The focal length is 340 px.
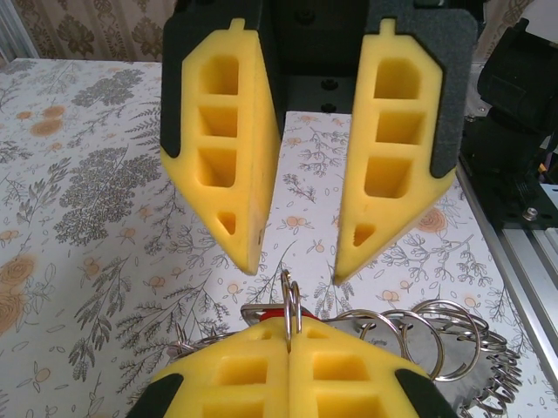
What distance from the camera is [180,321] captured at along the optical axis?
0.895 ft

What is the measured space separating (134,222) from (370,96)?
1.035 ft

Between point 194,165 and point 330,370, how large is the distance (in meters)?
0.06

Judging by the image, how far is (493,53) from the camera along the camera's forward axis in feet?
1.07

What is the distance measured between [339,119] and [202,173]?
417mm

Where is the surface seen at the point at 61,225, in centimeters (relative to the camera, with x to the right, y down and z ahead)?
(-22.3, 1.6, 34.0)

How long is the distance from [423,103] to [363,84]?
0.049ft

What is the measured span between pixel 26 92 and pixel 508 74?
2.130ft

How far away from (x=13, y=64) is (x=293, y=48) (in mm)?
701

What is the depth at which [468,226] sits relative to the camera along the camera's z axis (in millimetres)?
344

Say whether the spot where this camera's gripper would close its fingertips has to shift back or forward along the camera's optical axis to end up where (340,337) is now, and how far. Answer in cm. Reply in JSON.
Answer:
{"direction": "back", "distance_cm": 1.7}

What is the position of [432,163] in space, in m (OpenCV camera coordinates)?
(0.036, -0.011, 0.081)

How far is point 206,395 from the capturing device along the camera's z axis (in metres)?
0.06

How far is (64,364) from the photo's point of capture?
0.25 m

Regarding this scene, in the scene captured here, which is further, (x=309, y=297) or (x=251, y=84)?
(x=309, y=297)

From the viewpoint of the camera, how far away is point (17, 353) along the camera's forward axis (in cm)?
25.4

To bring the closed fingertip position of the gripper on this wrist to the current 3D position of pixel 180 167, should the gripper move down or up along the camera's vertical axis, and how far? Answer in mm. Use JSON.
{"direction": "up", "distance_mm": 45}

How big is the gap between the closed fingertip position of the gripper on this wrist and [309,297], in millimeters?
200

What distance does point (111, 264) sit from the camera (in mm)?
309

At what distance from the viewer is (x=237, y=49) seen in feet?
0.29

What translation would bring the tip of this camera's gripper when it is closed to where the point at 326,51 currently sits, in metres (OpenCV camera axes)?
(0.013, -0.088, 0.022)

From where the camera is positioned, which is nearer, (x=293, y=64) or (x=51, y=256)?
(x=293, y=64)

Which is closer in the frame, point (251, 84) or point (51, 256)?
point (251, 84)

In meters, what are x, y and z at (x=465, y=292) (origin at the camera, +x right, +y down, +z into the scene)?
(0.159, 0.072, 0.293)

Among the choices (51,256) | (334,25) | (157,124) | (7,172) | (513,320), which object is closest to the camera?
(334,25)

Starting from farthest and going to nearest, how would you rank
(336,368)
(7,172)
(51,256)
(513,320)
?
(7,172), (51,256), (513,320), (336,368)

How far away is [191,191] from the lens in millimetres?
89
